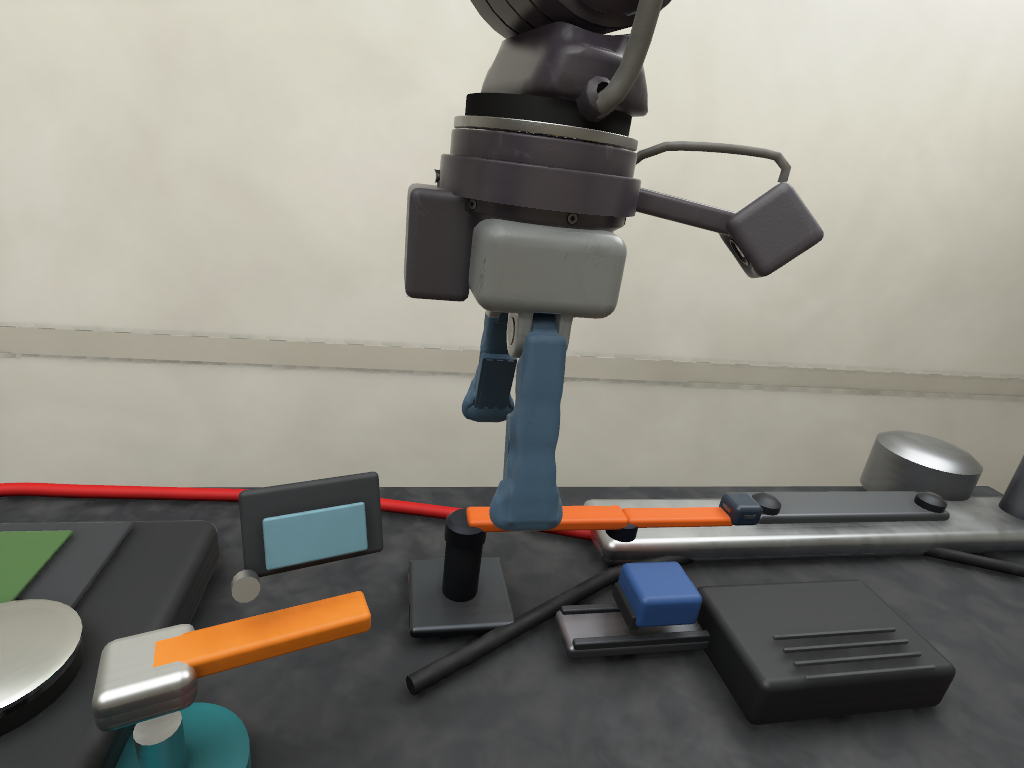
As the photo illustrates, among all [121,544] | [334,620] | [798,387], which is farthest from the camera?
[798,387]

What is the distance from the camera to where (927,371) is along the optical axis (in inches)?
55.86

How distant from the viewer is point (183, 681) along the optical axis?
317 mm

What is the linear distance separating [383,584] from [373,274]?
66.9 cm

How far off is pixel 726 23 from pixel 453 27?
1.663ft

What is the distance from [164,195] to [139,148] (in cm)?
7.8

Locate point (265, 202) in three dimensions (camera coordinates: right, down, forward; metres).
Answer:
(-0.444, -0.327, 0.991)

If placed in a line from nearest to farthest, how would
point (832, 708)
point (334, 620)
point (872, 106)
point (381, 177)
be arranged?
point (334, 620), point (832, 708), point (381, 177), point (872, 106)

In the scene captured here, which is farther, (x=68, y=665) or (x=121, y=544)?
(x=121, y=544)

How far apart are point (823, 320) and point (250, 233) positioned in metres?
1.257

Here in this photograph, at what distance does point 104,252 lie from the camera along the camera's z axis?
97.4 cm

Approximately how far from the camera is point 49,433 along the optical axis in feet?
3.523

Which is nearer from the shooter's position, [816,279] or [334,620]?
[334,620]

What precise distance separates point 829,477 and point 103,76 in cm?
179.8

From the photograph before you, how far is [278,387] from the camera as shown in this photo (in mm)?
1123

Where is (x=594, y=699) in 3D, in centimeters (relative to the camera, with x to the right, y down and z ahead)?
(7.1, 27.2, 47.4)

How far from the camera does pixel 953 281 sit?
132.9 cm

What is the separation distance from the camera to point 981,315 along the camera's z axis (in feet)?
4.537

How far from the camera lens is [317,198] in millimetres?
1004

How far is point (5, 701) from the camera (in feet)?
1.098

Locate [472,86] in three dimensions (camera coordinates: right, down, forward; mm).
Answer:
(-71, -531, 982)

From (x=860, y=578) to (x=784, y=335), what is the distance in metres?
0.749

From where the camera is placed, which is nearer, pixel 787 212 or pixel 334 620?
pixel 787 212
